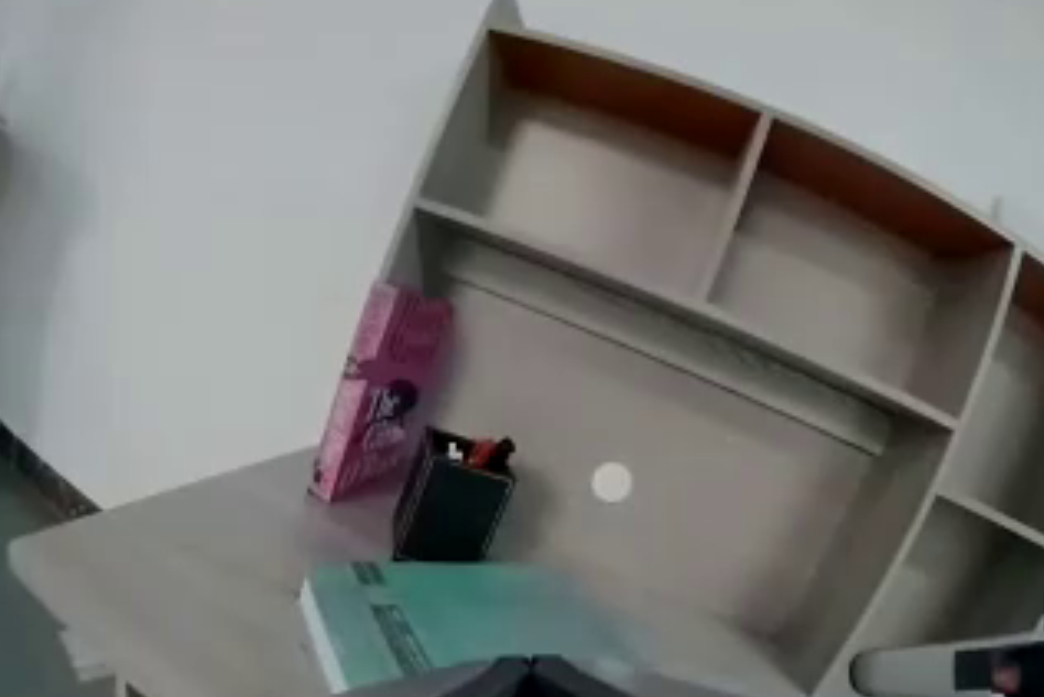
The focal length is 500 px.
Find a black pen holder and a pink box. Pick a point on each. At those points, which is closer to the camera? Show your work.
Black pen holder: pixel (450, 510), depth ≈ 46.2 cm
Pink box: pixel (371, 437), depth ≈ 56.0 cm
Compare the depths: 46.2 < 56.0
Closer: black pen holder
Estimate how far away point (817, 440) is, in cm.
56.9
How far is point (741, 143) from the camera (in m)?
0.50
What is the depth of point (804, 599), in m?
0.58
